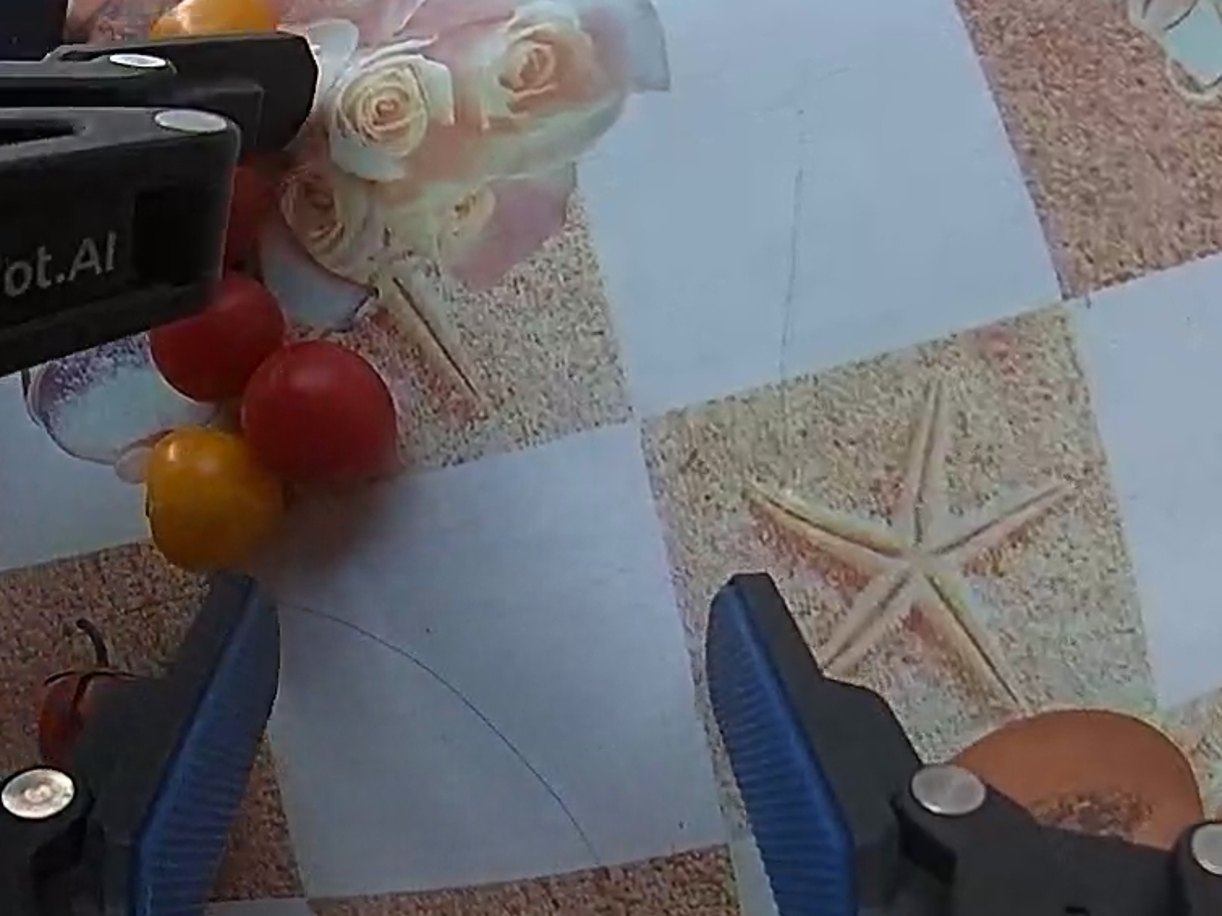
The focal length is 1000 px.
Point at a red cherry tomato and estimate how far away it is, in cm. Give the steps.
Position in the image: (319, 416)
Endpoints: (241, 411), (395, 411)
Apparent span = 395 - 241 = 154 px
Actual span ≈ 2.1 cm
Distance = focal length * actual span / apparent span = 1000 * 2.1 / 154 = 13.6 cm
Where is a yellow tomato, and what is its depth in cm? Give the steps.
Position in the image: (211, 497)
Endpoints: (146, 498), (284, 498)
Apparent span = 284 - 146 = 138 px
Actual span ≈ 2.0 cm
Distance = focal length * actual span / apparent span = 1000 * 2.0 / 138 = 14.5 cm
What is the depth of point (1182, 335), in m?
0.121
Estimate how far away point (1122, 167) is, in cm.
12.7
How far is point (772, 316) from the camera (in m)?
0.137
